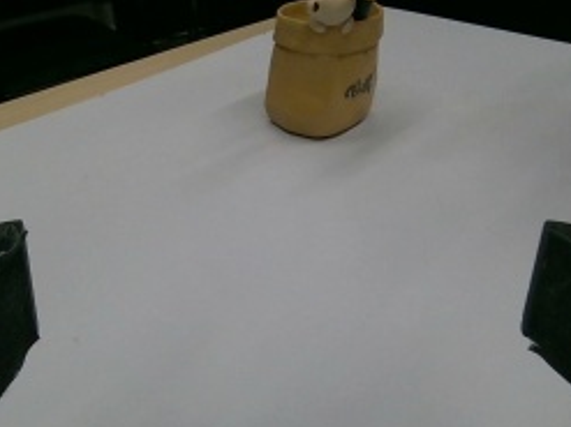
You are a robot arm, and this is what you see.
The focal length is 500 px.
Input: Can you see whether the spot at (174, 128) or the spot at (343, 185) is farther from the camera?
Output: the spot at (174, 128)
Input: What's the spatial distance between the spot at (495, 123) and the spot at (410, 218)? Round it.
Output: approximately 15 centimeters
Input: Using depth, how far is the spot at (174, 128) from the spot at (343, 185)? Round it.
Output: approximately 14 centimeters
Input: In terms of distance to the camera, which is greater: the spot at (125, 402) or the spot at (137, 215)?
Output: the spot at (137, 215)
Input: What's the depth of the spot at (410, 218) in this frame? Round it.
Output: approximately 29 centimeters
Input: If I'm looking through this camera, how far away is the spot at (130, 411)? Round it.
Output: approximately 19 centimeters
